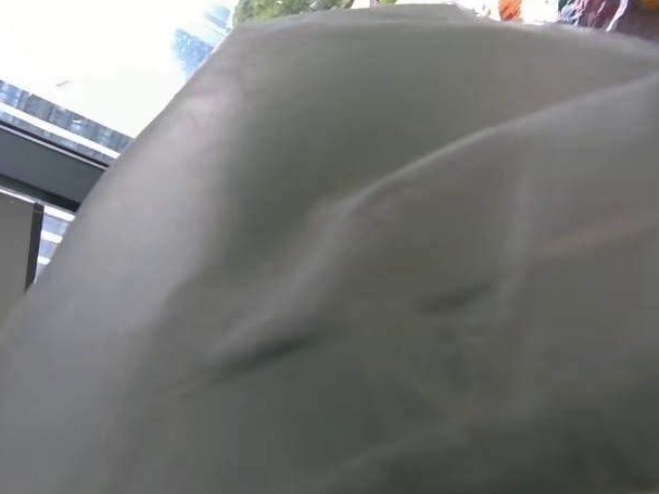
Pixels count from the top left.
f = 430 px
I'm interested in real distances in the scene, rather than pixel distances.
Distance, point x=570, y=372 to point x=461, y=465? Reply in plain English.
Around 0.03 meters.
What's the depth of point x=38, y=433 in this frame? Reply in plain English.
Roughly 0.08 meters.
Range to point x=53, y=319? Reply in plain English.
Roughly 0.09 meters.
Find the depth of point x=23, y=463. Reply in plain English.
Depth: 0.08 meters.
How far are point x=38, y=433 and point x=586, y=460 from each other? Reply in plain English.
The distance is about 0.11 meters.
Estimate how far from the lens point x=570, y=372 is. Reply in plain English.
0.09 meters.
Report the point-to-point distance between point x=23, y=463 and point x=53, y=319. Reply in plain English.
Roughly 0.03 meters in a straight line.
